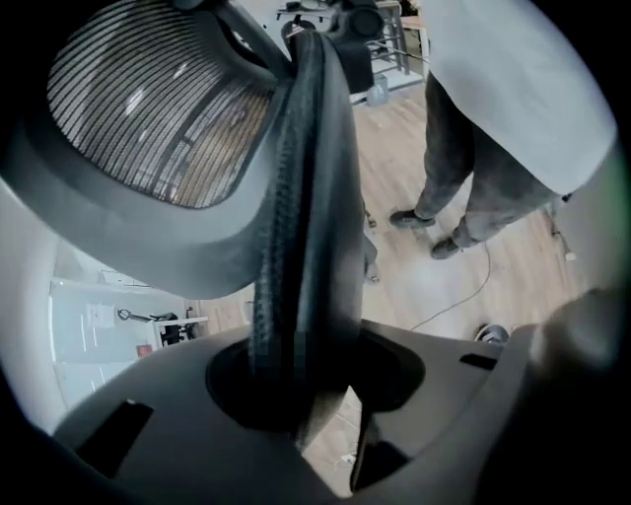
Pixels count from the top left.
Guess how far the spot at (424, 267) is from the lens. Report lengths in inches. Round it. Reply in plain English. In this image, the depth of the spot at (424, 267) is roughly 31 inches.
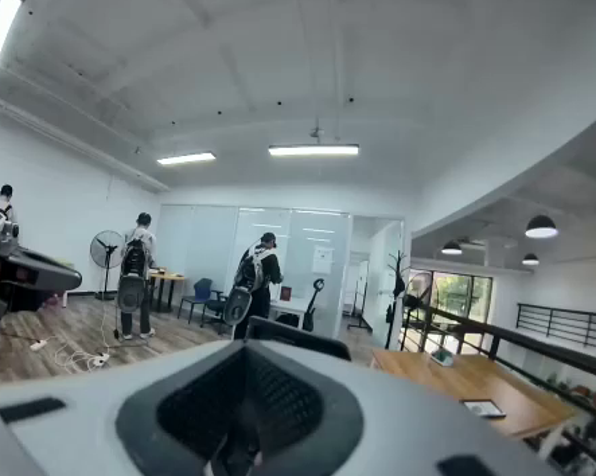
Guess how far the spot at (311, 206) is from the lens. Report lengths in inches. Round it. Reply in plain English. In this image, the depth of the spot at (311, 206) is roughly 144 inches.
